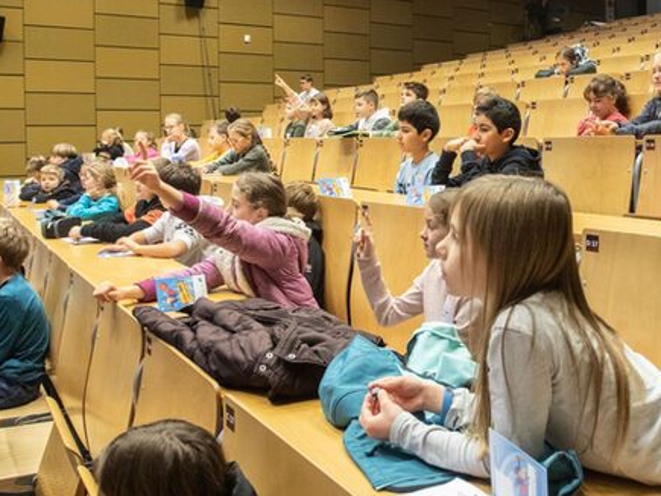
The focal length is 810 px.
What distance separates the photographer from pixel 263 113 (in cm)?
922

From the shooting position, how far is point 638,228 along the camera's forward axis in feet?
7.16

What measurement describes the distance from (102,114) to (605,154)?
6938 millimetres

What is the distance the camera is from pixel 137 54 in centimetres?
906

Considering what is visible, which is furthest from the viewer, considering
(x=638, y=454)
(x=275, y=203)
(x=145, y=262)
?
(x=145, y=262)

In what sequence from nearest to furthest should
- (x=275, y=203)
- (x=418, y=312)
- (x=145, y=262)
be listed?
(x=418, y=312) → (x=275, y=203) → (x=145, y=262)

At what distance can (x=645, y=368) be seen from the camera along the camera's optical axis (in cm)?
113

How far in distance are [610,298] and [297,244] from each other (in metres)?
1.05

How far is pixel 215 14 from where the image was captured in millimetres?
9395

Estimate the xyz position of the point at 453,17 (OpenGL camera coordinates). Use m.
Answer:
(1.68, 3.15, -10.89)

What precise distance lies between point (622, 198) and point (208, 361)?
1.82 meters

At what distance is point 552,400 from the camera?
1074 millimetres

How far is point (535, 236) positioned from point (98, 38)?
335 inches

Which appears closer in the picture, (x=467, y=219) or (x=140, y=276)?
(x=467, y=219)

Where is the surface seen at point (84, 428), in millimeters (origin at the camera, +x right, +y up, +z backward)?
(-713, -535, -2579)

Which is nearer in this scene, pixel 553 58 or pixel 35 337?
pixel 35 337

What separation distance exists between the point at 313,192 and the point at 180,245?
62 centimetres

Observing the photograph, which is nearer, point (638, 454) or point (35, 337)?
point (638, 454)

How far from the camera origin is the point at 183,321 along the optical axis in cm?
197

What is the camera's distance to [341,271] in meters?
2.84

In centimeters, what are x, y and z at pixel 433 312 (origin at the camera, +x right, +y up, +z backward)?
(27, -17, -209)

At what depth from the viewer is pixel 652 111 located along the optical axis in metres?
3.39

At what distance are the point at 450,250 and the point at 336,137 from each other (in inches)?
143
